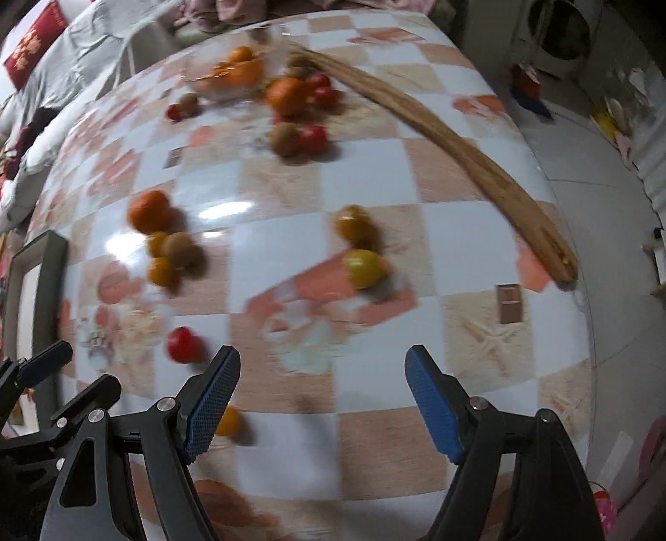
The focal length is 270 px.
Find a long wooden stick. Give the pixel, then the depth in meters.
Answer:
(458, 158), 0.172 meters

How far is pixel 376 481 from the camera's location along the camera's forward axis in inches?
4.78

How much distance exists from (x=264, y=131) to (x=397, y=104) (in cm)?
11.7

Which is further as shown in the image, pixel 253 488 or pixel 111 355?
pixel 111 355

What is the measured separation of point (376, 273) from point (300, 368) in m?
0.070

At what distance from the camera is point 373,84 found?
0.659 ft

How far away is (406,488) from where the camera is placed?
11.7 cm

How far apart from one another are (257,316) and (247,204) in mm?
83

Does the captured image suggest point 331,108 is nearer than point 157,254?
No

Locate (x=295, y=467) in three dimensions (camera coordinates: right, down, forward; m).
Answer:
(-0.022, 0.119, 0.129)

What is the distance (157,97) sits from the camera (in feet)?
0.886

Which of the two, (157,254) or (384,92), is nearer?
(157,254)

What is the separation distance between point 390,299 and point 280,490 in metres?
0.142

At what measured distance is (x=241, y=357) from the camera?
6.02 inches

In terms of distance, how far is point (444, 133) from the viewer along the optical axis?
0.575ft

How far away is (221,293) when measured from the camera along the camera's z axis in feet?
0.547

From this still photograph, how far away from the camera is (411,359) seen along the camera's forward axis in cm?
10.8

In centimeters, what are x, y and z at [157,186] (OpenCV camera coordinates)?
(-16.7, -8.3, 20.7)
